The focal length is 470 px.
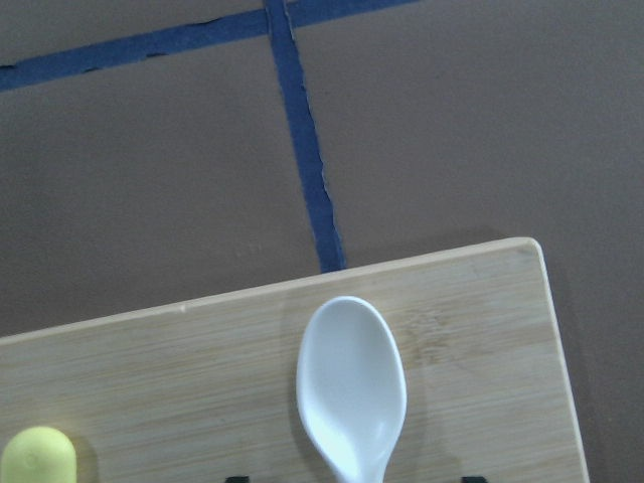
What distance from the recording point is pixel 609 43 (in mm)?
173

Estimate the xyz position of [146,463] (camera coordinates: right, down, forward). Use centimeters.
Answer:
(-5.7, 7.1, 15.1)

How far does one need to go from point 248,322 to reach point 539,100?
13.2 centimetres

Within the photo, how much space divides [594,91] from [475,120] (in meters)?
0.046

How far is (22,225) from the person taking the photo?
16.9 centimetres

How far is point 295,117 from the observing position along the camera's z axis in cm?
17.1

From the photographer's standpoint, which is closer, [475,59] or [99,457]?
[99,457]

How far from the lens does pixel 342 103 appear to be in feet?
0.562

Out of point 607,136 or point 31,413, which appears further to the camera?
point 607,136

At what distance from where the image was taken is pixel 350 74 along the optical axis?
17.2 cm

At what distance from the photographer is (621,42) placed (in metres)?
0.173

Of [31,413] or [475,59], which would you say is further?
[475,59]

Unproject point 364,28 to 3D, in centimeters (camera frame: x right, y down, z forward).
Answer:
(1.6, -8.0, 17.3)

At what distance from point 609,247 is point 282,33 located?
0.468 ft

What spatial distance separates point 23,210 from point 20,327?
0.042 m

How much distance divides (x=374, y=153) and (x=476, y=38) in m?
0.057

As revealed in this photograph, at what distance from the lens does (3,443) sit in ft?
0.492

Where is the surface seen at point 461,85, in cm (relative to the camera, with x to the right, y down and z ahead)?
(5.1, -5.9, 17.2)

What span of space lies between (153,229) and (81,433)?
0.071 m

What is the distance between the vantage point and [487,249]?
155 mm

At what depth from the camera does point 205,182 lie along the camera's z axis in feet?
0.558
